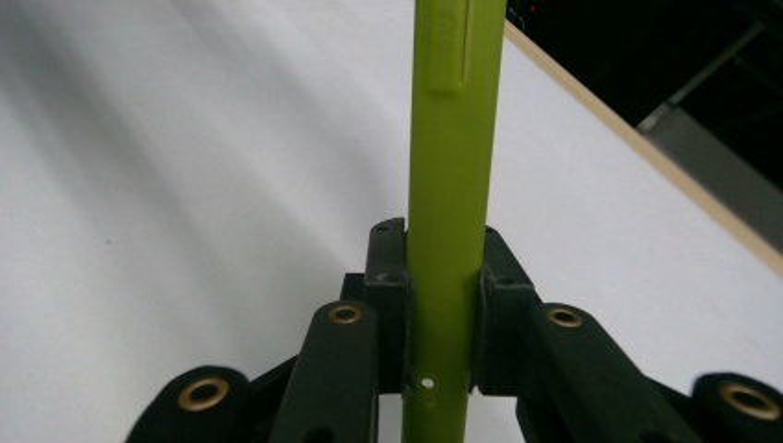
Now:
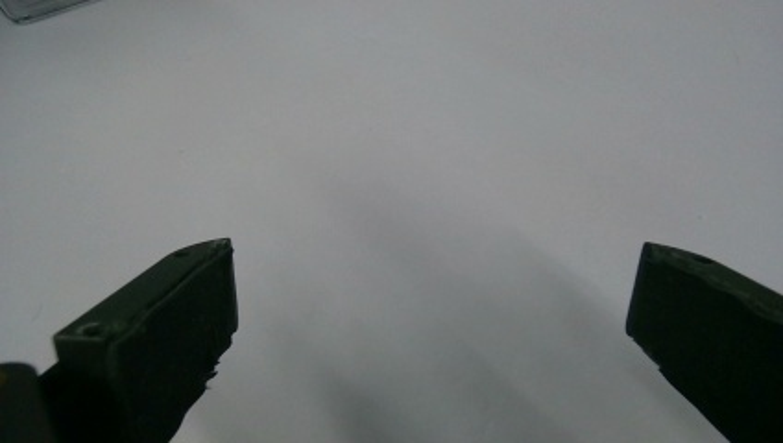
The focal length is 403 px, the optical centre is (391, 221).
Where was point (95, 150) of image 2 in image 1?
out of view
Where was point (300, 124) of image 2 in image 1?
[265, 240]
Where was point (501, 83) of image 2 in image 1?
hidden
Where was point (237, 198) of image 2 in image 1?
[175, 334]
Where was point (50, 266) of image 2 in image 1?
out of view
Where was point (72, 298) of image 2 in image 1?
out of view
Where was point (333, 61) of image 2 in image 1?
[312, 161]
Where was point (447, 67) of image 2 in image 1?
hidden
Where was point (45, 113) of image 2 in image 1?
out of view
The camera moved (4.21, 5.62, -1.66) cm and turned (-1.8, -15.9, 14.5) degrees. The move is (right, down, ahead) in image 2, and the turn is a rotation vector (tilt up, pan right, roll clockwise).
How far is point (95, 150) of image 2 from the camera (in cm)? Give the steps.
In image 1: out of view, so can't triangulate
Depth ~ 18.4 cm
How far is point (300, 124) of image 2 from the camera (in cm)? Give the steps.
In image 1: (265, 240)
Lens distortion: small
Corrected for the turn = (265, 240) rotated by (1.8, 15.9, -14.5) degrees = (386, 243)
Parallax in y = 243 - 124 = 119 px
Pixels from centre = 243 - 221 = 22 px
Depth = (focal length * move down - pixels from centre * move ahead) / parallax = (403 * 5.62 - 22 * (-1.66)) / 119 = (2264.86 - (-36.52)) / 119 = 2301.38 / 119 = 19.3 cm
